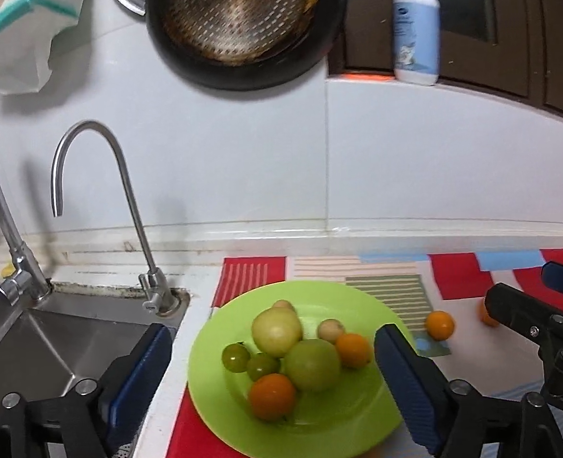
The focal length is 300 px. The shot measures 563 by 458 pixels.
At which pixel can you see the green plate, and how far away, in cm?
(339, 431), 19.4 cm

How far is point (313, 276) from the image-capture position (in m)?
0.382

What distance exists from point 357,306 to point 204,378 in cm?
18.2

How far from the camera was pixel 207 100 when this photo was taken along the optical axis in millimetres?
331

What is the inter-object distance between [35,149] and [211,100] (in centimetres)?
32.9

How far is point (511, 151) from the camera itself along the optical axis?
0.330m

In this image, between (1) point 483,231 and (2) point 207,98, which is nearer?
(2) point 207,98

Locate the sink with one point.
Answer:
(12,354)

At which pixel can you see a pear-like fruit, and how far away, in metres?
(277, 331), 0.258 metres

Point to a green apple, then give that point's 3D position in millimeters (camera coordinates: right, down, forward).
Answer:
(313, 365), at (26, 110, 222)

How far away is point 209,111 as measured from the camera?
0.338m

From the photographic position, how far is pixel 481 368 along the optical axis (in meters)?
0.235

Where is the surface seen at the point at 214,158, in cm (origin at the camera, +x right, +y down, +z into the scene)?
(-8.6, -9.2, 36.9)

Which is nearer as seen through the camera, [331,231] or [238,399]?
[238,399]

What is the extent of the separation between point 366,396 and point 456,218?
0.984 feet

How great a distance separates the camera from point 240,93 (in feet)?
1.072

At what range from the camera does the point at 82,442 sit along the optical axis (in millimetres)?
45

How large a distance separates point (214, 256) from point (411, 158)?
0.306 metres

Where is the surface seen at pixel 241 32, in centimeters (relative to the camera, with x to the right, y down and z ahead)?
(-3.9, -20.2, 25.4)

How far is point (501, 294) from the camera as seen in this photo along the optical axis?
0.373 feet

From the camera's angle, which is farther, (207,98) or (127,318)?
(127,318)
